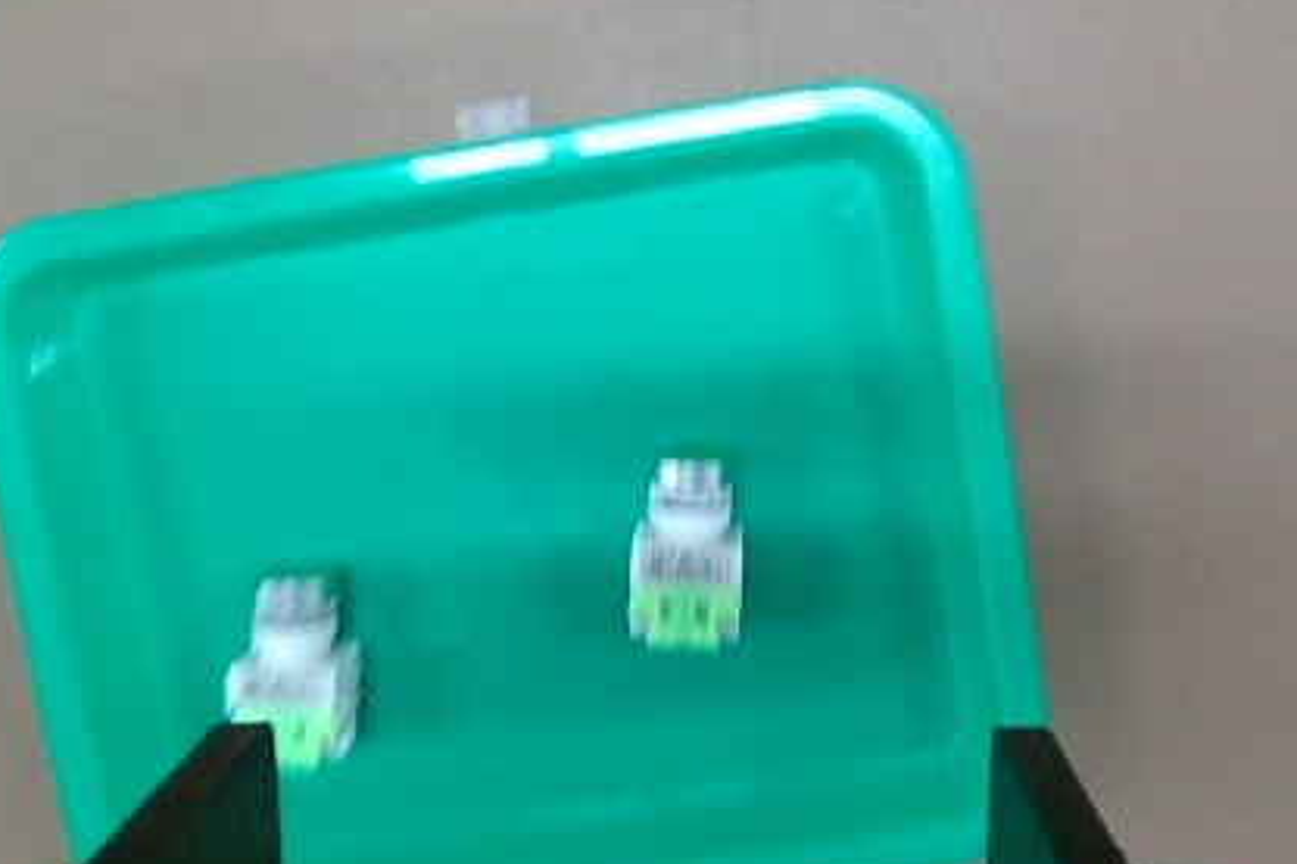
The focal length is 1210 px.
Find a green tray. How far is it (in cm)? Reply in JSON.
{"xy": [409, 375], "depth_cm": 42.1}
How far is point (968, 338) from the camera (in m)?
0.390
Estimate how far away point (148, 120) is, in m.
0.414
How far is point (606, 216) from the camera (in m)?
0.415
